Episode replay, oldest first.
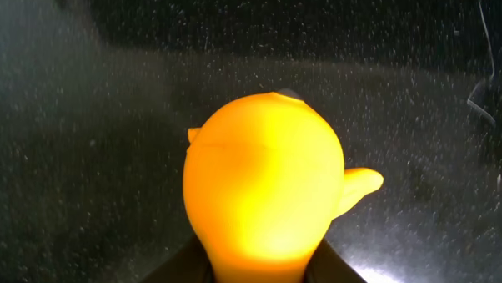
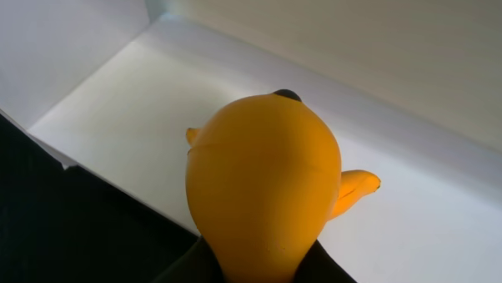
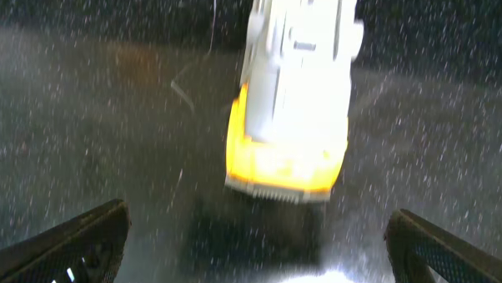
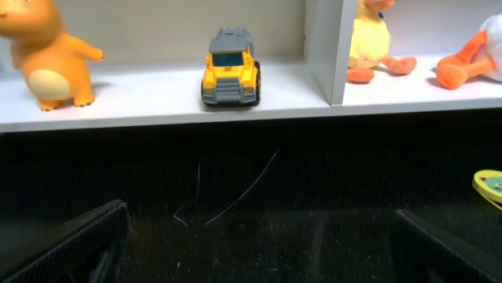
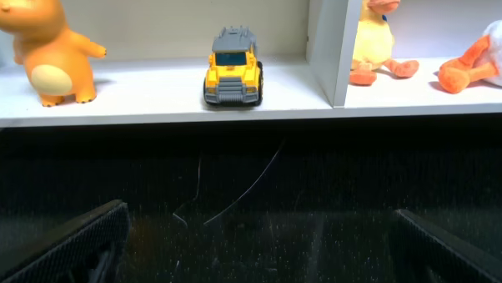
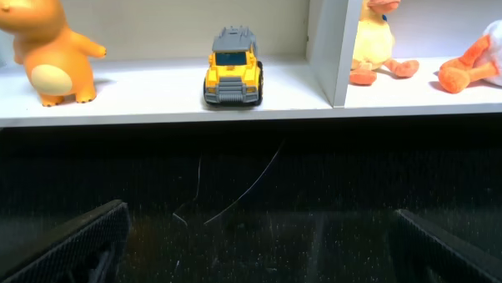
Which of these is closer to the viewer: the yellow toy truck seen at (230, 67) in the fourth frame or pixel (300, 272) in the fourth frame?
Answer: Pretty sure it's pixel (300, 272) in the fourth frame.
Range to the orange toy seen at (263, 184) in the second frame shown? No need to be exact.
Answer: Depth: 69 mm.
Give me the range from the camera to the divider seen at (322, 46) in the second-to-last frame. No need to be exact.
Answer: I'd say 330 mm.
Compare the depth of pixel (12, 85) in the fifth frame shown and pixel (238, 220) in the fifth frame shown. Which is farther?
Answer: Pixel (12, 85) in the fifth frame shown is farther.
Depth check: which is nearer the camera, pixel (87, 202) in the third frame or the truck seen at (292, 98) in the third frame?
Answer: It's the truck seen at (292, 98) in the third frame.
